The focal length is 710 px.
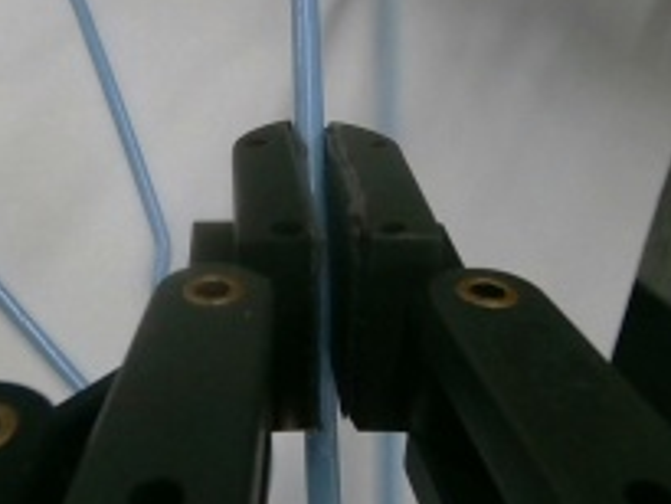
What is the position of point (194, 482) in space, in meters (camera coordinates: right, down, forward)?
(-0.011, 0.018, 0.054)

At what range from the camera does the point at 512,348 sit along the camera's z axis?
0.239ft

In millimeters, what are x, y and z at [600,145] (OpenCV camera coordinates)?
(109, -44, 305)

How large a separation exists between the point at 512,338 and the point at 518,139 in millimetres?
232

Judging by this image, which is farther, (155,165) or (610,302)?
(610,302)

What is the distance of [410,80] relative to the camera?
288 millimetres

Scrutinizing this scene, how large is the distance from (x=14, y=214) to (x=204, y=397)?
177 millimetres

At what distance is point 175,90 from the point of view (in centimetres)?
25.2

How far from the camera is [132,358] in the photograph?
0.224 ft

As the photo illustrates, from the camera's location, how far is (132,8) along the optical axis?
0.260 metres

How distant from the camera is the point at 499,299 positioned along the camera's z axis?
8.3 cm

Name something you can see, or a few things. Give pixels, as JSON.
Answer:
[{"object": "thin blue wire", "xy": [306, 57]}]

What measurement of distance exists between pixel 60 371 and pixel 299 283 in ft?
0.451

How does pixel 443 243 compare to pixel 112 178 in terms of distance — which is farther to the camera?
pixel 112 178

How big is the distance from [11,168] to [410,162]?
0.142m

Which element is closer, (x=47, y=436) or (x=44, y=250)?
(x=47, y=436)

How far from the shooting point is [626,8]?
345 millimetres

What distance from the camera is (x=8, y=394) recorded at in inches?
2.56
